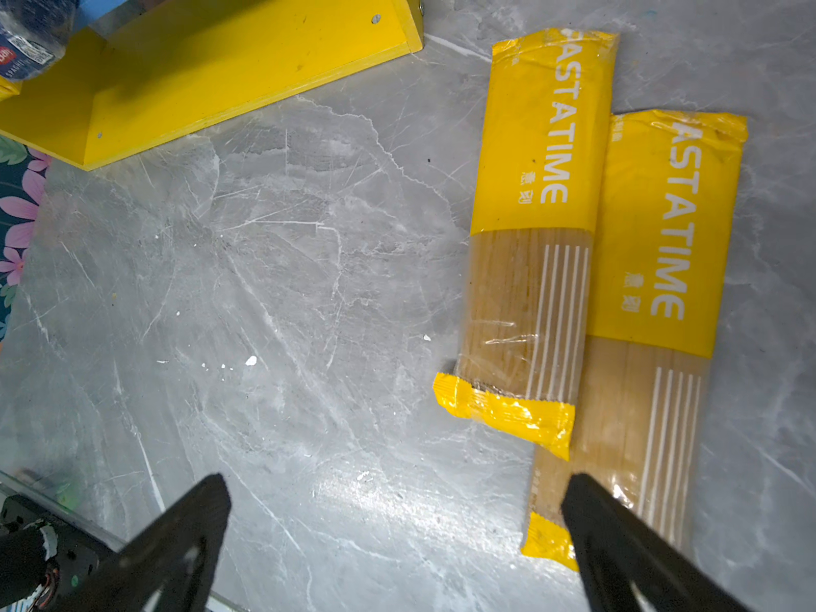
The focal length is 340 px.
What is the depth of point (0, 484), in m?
0.447
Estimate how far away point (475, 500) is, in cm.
23.9
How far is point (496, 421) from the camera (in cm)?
20.9
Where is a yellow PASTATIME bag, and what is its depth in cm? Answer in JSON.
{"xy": [546, 120], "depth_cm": 23.0}
